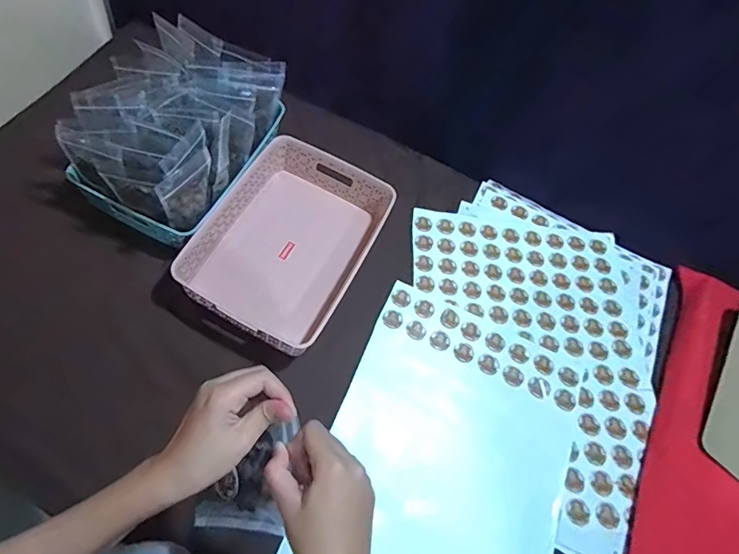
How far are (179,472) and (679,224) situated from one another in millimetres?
856

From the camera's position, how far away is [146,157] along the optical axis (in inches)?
24.46

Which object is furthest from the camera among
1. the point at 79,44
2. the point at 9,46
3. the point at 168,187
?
the point at 79,44

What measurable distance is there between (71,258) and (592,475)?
0.816m

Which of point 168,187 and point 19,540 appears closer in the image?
point 19,540

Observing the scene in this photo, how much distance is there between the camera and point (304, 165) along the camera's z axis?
825mm

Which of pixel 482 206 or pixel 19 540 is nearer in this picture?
pixel 19 540

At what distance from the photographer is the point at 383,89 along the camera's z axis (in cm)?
84.5

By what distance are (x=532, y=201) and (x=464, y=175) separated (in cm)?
13.3

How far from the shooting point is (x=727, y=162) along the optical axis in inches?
30.49

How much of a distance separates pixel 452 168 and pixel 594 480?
21.43 inches

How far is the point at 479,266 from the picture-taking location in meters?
0.842

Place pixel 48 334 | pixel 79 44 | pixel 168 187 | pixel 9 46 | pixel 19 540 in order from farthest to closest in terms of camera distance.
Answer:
1. pixel 79 44
2. pixel 9 46
3. pixel 48 334
4. pixel 168 187
5. pixel 19 540

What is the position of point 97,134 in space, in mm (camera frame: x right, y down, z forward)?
(-384, -202, 628)

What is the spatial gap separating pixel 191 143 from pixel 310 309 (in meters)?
0.301

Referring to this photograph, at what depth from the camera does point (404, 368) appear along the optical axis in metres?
0.745

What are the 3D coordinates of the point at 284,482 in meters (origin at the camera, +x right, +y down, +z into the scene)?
(-0.065, 0.153, 0.362)

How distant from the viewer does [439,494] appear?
69.2cm

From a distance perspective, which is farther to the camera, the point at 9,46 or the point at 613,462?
the point at 9,46

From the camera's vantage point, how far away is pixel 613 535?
0.687 metres

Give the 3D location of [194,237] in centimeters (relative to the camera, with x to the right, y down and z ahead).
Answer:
(-25.6, -5.8, 67.5)

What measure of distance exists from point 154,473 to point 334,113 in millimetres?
688

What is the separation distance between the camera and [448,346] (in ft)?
2.513
